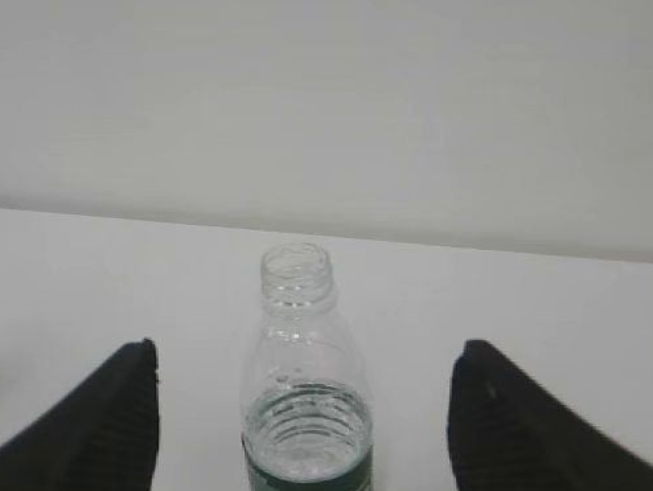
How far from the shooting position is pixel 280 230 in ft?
1.994

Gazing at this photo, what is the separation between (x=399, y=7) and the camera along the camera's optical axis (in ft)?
1.497

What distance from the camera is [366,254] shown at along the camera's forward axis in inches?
22.23

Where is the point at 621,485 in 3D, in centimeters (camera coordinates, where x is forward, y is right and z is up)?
(7.5, 3.3, -2.7)

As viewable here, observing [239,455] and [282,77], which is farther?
[282,77]

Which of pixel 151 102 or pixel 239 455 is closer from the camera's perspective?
pixel 239 455

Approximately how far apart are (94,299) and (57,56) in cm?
20.7

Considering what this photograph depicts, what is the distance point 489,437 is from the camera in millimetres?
100

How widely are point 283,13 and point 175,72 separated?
109mm

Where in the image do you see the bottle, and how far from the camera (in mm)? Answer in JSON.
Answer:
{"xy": [307, 418], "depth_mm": 279}

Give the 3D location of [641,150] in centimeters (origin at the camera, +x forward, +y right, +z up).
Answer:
(48.6, 23.1, 7.0)

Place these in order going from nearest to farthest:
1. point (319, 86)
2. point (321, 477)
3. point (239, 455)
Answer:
point (321, 477)
point (239, 455)
point (319, 86)

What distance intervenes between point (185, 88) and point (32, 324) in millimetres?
224

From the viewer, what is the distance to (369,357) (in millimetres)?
457

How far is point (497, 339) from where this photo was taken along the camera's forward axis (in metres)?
0.469

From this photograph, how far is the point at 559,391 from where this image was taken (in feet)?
1.401

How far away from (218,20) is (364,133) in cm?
14.4

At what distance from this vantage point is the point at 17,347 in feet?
1.559
